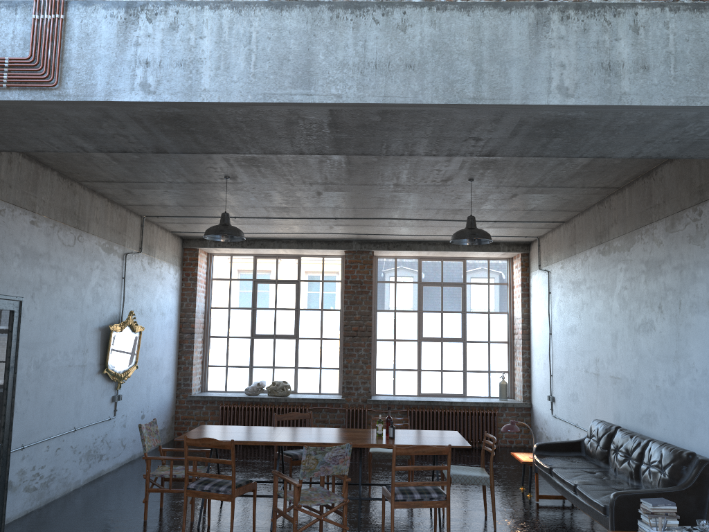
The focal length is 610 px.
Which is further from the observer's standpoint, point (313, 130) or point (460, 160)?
point (460, 160)

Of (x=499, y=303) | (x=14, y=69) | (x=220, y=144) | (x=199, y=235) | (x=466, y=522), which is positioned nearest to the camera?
(x=14, y=69)

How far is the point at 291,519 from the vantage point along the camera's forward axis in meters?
5.62

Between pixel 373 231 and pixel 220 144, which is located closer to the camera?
pixel 220 144

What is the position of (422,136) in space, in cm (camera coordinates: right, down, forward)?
(48, -93, 440)

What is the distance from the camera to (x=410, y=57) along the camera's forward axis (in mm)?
3819

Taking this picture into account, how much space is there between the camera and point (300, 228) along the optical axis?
35.6ft

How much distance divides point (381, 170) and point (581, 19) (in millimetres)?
3408

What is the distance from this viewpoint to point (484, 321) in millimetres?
12669

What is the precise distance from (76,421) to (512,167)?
623cm

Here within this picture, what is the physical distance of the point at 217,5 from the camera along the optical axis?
3.89m

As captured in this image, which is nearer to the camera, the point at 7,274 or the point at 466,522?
the point at 7,274

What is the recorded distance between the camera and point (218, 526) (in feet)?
21.0

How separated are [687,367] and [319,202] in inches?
198

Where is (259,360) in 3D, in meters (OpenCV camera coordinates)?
(-1.95, 1.95, 12.69)

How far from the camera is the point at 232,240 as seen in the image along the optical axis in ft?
24.9

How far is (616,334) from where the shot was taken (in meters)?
7.66

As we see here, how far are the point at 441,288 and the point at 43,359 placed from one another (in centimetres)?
786

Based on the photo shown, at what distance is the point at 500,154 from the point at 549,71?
1063 millimetres

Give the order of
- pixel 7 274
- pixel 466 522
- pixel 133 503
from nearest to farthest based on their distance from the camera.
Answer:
pixel 7 274 < pixel 466 522 < pixel 133 503

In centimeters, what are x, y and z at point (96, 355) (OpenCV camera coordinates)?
(-353, 122, 841)

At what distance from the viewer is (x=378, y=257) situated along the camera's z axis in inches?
506

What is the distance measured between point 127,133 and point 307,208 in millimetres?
4797
